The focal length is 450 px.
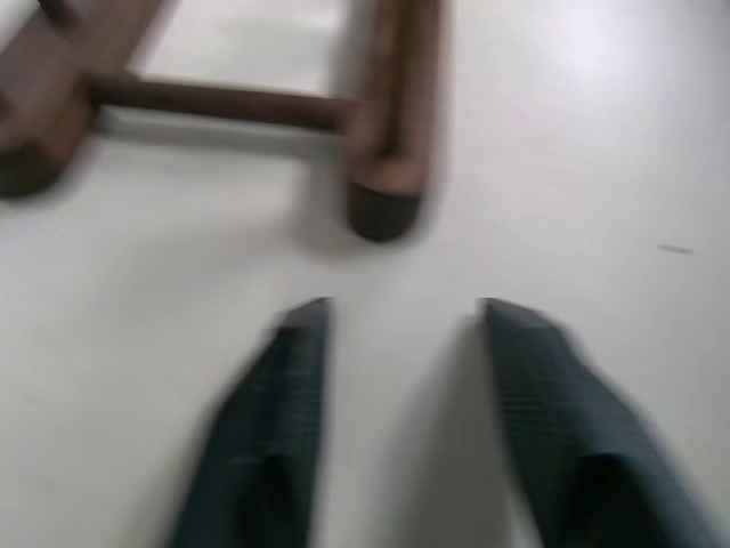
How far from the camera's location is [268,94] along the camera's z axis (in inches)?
4.80

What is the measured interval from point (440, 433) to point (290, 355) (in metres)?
0.034

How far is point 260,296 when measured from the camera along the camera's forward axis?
0.104 metres

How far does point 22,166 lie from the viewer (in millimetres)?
115

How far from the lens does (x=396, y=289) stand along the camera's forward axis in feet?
0.353

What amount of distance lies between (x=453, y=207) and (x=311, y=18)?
92 millimetres

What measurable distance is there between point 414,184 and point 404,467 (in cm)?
6.1

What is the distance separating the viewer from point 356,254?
0.112 m

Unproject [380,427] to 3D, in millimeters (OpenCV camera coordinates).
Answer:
(3, 30, 90)

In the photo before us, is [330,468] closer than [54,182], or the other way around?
[330,468]

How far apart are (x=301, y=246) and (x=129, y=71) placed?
8.7 cm

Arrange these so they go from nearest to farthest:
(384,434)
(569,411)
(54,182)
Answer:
(569,411) < (384,434) < (54,182)

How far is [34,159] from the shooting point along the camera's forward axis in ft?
0.381

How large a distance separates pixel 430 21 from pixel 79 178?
10.8 cm

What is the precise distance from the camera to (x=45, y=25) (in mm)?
123

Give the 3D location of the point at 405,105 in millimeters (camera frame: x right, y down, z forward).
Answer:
(10, -43, 115)

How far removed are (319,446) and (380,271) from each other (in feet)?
0.141

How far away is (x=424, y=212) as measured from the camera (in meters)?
0.116

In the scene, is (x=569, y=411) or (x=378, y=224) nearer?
(x=569, y=411)

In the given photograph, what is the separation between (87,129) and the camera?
0.128 meters

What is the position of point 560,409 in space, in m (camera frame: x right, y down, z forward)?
(0.029, 0.020, 0.069)

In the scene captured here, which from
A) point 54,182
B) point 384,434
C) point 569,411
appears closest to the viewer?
point 569,411

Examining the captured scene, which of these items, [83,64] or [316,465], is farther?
[83,64]
